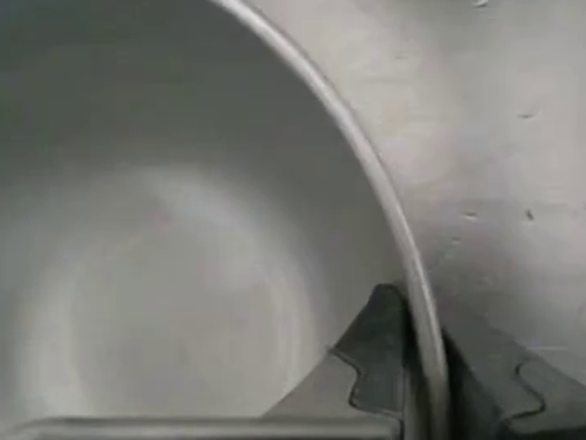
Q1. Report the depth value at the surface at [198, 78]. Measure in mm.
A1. ~115 mm

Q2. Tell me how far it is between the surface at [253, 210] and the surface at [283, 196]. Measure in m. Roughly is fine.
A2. ~0.01 m

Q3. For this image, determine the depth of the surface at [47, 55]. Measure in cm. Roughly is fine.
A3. ~12 cm

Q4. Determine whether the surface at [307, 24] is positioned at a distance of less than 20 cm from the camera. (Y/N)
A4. Y

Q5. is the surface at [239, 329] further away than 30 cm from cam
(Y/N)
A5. N

